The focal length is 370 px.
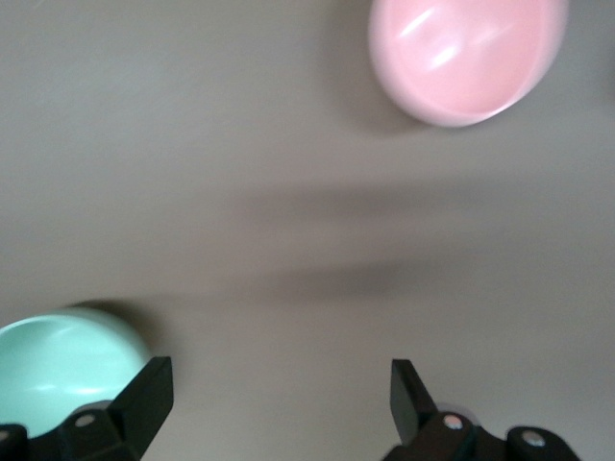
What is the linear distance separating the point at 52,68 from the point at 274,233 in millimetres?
225

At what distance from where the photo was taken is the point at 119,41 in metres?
0.296

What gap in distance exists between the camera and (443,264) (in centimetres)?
37.3

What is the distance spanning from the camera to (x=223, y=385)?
1.250 feet

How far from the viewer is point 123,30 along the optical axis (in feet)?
0.968

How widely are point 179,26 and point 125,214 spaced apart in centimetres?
16.5

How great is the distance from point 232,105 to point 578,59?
31.9 centimetres

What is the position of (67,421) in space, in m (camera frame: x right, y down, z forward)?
(-0.068, 0.053, 0.103)

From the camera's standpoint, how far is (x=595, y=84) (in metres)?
0.346

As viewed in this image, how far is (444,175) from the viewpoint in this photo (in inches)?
13.82

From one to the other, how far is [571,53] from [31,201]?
1.639ft

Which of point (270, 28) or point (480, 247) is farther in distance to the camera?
point (480, 247)

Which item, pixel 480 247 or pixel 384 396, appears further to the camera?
pixel 384 396

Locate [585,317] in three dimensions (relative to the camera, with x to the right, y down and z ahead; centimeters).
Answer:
(30.5, 9.5, 40.7)

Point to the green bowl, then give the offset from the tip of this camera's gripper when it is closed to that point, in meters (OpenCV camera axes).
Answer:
(58, 361), offset (-0.222, 0.060, 0.176)

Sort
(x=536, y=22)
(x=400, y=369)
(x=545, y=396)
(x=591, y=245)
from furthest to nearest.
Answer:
(x=545, y=396) → (x=591, y=245) → (x=536, y=22) → (x=400, y=369)

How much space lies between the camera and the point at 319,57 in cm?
31.3

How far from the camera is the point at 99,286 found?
1.123 feet
